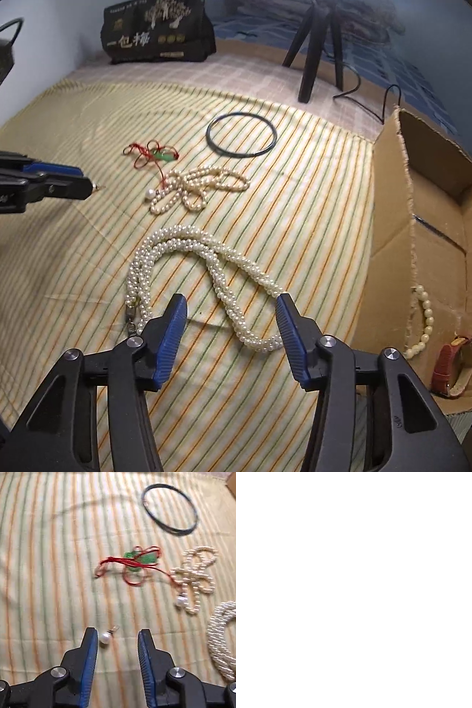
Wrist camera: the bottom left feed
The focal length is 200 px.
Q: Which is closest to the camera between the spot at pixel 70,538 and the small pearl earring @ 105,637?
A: the small pearl earring @ 105,637
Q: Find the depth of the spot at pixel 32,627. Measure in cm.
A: ~12.5 cm
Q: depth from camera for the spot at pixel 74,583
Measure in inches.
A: ~5.6 in
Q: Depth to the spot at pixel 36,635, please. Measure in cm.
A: ~12.4 cm
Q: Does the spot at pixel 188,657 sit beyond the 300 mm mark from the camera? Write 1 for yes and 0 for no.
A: 0
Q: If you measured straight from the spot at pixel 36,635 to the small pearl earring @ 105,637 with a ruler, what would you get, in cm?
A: ~4.7 cm
